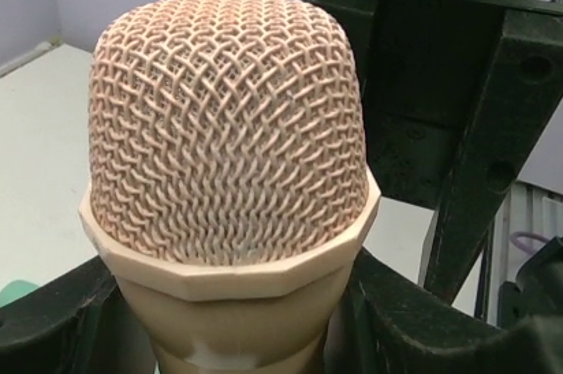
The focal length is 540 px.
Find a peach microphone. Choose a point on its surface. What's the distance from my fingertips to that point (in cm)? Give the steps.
Where the fingertips would meet: at (242, 229), depth: about 14.9 cm
Peach microphone: at (230, 204), depth: about 7.7 cm
Forward = object depth - fingertip depth = 7.7 - 14.9 = -7.2 cm
Right of the fingertips: about 0.1 cm
Down from the fingertips: about -1.3 cm
Straight-line distance = sqrt(forward^2 + right^2 + down^2) = sqrt((-7.2)^2 + 0.1^2 + (-1.3)^2) = 7.3 cm
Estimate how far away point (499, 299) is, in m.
0.582
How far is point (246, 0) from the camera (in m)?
0.087
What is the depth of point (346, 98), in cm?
8.4
